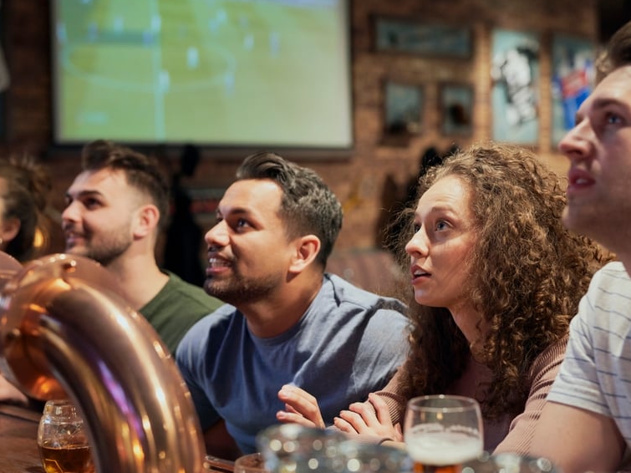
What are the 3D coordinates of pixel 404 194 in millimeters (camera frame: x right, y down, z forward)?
(694, -331, 7395)

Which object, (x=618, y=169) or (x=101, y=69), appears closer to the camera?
(x=618, y=169)

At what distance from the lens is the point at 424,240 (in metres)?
1.97

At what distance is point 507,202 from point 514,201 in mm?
14

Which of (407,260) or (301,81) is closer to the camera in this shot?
(407,260)

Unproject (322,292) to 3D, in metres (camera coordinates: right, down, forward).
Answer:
(0.02, 0.15, 2.50)

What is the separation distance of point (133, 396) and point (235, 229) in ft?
5.85

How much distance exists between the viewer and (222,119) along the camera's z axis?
20.9ft

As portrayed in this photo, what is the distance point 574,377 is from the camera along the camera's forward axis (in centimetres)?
141

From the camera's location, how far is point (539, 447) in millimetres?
1388

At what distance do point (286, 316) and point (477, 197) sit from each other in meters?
0.72

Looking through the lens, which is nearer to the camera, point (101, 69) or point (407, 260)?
point (407, 260)

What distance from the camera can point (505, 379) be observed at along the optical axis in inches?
72.4

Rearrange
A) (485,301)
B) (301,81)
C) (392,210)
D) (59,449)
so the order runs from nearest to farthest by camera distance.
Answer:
1. (59,449)
2. (485,301)
3. (392,210)
4. (301,81)

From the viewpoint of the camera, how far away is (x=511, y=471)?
71 cm

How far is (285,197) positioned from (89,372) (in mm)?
1784

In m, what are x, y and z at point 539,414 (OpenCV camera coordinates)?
(0.40, 0.32, 1.68)

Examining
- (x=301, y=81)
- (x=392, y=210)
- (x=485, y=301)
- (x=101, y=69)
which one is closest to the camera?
(x=485, y=301)

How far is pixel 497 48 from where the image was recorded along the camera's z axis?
8.17 m

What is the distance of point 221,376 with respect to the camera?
2522mm

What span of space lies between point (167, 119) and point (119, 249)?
3.01m

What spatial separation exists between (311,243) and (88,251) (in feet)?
3.19

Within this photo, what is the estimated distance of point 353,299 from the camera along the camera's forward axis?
243cm
